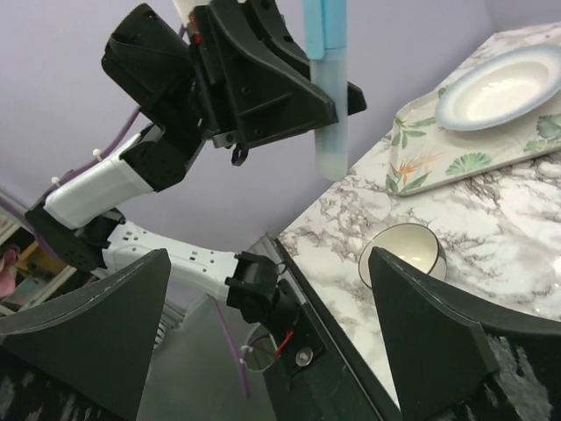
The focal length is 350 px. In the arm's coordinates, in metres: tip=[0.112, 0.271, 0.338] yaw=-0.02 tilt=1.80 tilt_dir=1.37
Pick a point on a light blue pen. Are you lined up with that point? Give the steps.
Light blue pen: pixel (324, 15)
Where the gripper would land, going straight down: below the picture
Error right in the picture ~ 0.075 m
Error up in the picture ~ 0.086 m
Picture right, in the arm's axes = (cos(yaw), sin(yaw)) = (cos(-0.02), sin(-0.02)) = (1.000, -0.020)
Picture up, in the arm's axes = (-sin(yaw), cos(yaw)) = (0.020, 1.000)
Move = error right * picture right + error up * picture up = 0.075 * (1.000, -0.020) + 0.086 * (0.020, 1.000) = (0.077, 0.084) m
Goal = tip + move = (0.112, 0.271) + (0.077, 0.084) = (0.189, 0.355) m
Length of the move = sqrt(0.077**2 + 0.084**2) = 0.114 m
Lined up (within 0.02 m)? 0.114 >= 0.02, so no
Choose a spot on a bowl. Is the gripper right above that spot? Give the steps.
Bowl: pixel (409, 241)
Where the gripper would land, going straight down: below the picture
Error right in the picture ~ 0.025 m
Error up in the picture ~ 0.270 m
Picture right, in the arm's axes = (cos(yaw), sin(yaw)) = (cos(-0.02), sin(-0.02)) = (1.000, -0.020)
Picture up, in the arm's axes = (-sin(yaw), cos(yaw)) = (0.020, 1.000)
Move = error right * picture right + error up * picture up = 0.025 * (1.000, -0.020) + 0.270 * (0.020, 1.000) = (0.030, 0.270) m
Goal = tip + move = (0.112, 0.271) + (0.030, 0.270) = (0.142, 0.541) m
Length of the move = sqrt(0.030**2 + 0.270**2) = 0.272 m
Lined up (within 0.02 m)? 0.272 >= 0.02, so no
